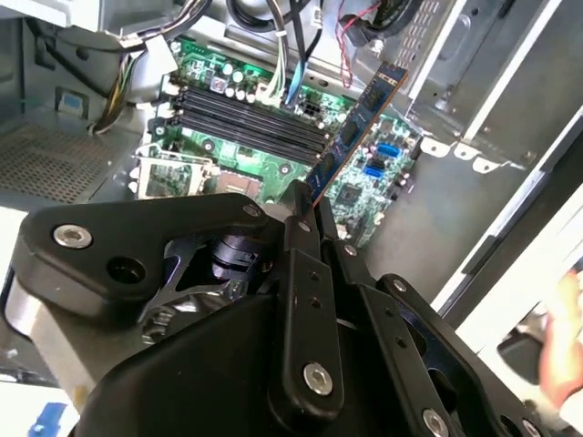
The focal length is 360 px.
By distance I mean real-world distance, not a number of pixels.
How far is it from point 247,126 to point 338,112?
0.083m

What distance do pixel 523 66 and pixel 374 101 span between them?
19.2 centimetres

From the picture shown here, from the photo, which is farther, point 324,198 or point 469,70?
point 469,70

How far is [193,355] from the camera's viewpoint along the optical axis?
6.4 centimetres

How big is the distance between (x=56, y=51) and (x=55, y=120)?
0.180ft

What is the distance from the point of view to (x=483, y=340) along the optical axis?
547mm

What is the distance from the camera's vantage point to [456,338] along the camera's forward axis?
0.330ft

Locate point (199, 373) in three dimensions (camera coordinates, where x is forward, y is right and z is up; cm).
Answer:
(6.1, -1.6, -2.7)

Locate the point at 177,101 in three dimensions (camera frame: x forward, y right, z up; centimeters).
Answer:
(29.5, -9.3, 9.6)

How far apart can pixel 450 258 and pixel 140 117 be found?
289mm

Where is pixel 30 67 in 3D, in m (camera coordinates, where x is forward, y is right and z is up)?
(0.295, -0.215, 0.124)

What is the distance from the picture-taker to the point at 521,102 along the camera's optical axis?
0.822 ft

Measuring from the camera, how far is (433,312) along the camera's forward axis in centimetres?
10.9

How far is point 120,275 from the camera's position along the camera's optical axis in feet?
0.232

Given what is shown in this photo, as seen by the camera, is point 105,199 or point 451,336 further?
point 105,199

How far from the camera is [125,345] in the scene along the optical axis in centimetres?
6.6

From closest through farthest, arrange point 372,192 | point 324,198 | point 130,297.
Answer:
1. point 130,297
2. point 324,198
3. point 372,192

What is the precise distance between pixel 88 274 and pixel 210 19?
27.6cm

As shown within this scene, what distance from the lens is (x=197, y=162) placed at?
33.4 cm

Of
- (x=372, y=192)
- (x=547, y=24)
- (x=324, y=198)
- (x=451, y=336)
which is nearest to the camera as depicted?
(x=451, y=336)

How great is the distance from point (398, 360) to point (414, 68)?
0.175m

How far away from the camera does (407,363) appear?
75mm

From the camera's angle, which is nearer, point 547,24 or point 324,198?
point 324,198
